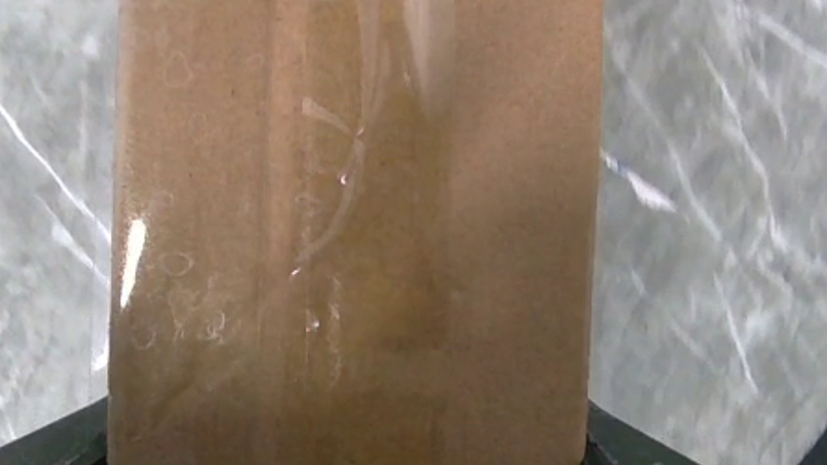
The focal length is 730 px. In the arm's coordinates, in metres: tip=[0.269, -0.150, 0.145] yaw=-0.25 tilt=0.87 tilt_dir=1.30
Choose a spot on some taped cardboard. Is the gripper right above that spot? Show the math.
Taped cardboard: pixel (358, 204)
Where the gripper would land: (363, 366)
Gap right in the image ≈ 0.001 m
Gap up in the image ≈ 0.028 m
Image right, in the arm's axes = (cos(yaw), sin(yaw)) = (cos(-0.25), sin(-0.25)) = (0.969, -0.247)
Image up, in the arm's axes = (-sin(yaw), cos(yaw)) = (0.247, 0.969)
Move = gap right × image right + gap up × image up = 0.001 × (0.969, -0.247) + 0.028 × (0.247, 0.969) = (0.008, 0.027) m
Goal = tip + move = (0.269, -0.150) + (0.008, 0.027) = (0.277, -0.123) m
Length of the move = √(0.008² + 0.027²) = 0.028 m
Lined up (within 0.02 m)? 0.028 ≥ 0.02, so no
